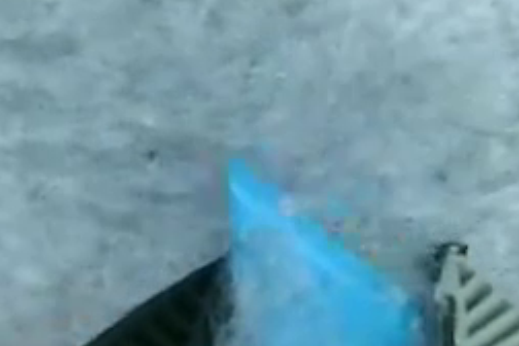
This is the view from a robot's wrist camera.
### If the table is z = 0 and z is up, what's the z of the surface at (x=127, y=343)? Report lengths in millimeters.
19 millimeters.

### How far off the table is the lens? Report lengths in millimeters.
107 millimeters.

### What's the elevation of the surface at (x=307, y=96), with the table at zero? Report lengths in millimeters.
0 millimeters.

